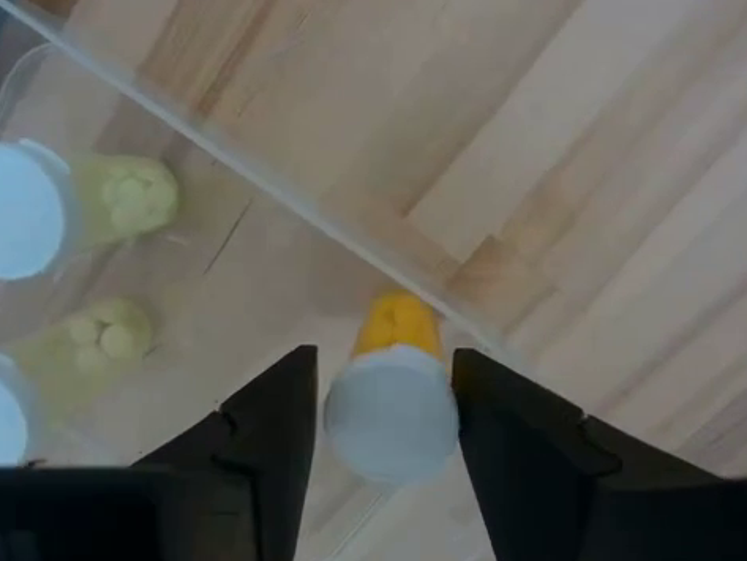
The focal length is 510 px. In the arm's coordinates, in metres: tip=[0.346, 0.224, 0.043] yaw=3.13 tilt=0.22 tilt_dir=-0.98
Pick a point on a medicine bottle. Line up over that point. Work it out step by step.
Medicine bottle: at (390, 400)
Spot straight below the gripper: (395, 377)
Offset right in the picture: about 0.000 m
Offset up in the picture: about 0.002 m
Picture right, in the arm's axes = (cos(yaw), sin(yaw)) = (cos(3.13), sin(3.13)) = (-1.000, 0.012)
Picture up, in the arm's axes = (-sin(yaw), cos(yaw)) = (-0.012, -1.000)
Move = offset right * picture right + offset up * picture up = 0.000 * (-1.000, 0.012) + 0.002 * (-0.012, -1.000) = (0.000, -0.002) m
Goal = tip + move = (0.346, 0.224) + (0.000, -0.002) = (0.346, 0.222) m
Length of the move = sqrt(0.000^2 + (-0.002)^2) = 0.002 m
Lined up before moving (within 0.02 m)? 0.002 < 0.02, so yes
